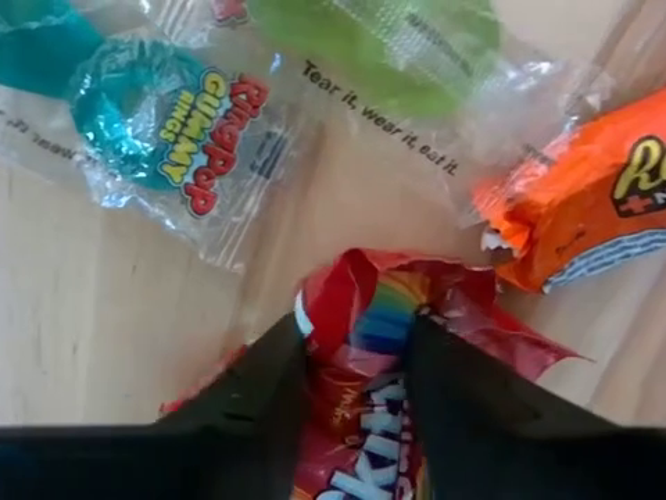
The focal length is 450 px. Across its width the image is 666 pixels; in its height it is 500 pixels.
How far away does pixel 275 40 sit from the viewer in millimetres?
80

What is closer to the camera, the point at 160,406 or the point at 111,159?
the point at 111,159

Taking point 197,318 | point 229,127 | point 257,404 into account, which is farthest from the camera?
point 197,318

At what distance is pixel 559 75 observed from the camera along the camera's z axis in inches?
3.54

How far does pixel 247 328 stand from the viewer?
0.350 feet

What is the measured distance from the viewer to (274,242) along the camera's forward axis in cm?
9.8

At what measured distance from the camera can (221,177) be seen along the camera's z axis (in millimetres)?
86

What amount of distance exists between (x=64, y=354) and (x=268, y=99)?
7.7 cm

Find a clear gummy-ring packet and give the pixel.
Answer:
(151, 132)

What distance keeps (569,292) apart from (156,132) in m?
0.10

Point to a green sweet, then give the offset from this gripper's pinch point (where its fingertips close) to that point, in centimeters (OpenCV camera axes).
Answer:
(380, 43), offset (0.3, -5.8, -2.7)

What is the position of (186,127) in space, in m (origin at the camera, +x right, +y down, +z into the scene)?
(-0.026, -0.022, 0.080)

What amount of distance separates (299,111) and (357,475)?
3.07 inches

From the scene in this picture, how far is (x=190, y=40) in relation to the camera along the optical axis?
7.8cm

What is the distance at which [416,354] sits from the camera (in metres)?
0.09

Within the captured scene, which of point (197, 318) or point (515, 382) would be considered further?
point (197, 318)

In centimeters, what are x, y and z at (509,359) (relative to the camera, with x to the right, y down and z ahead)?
(3.9, 2.4, 10.1)

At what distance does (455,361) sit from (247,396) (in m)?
0.04

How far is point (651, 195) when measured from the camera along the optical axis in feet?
0.29
